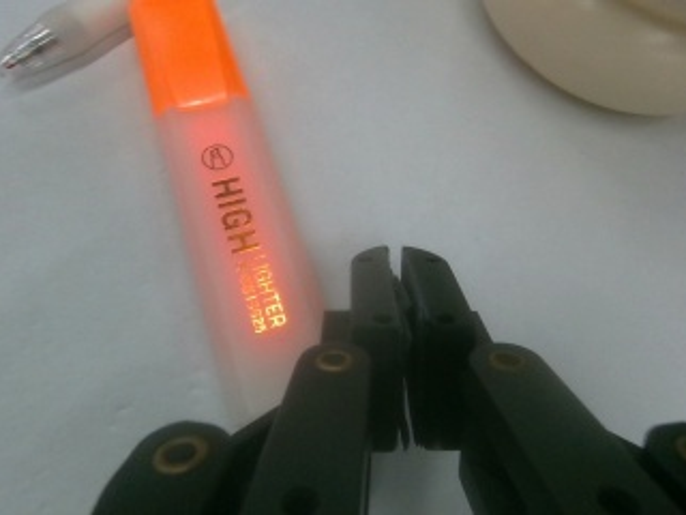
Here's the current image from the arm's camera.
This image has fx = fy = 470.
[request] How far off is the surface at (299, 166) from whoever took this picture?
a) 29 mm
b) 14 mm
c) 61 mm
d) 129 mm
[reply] d) 129 mm
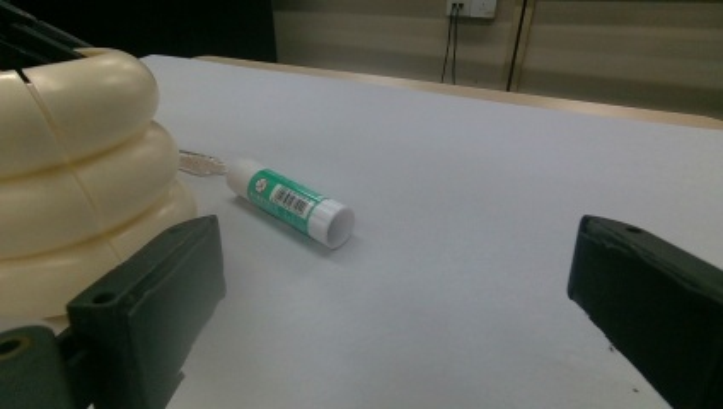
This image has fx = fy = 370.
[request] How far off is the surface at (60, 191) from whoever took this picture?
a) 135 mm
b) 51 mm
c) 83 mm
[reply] a) 135 mm
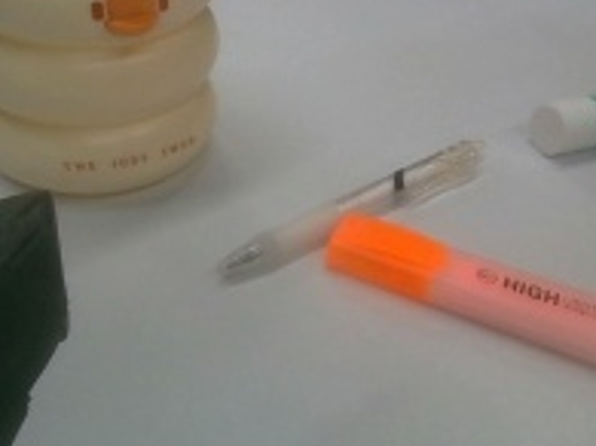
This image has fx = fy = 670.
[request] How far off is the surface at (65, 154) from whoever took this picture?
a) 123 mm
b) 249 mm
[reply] b) 249 mm
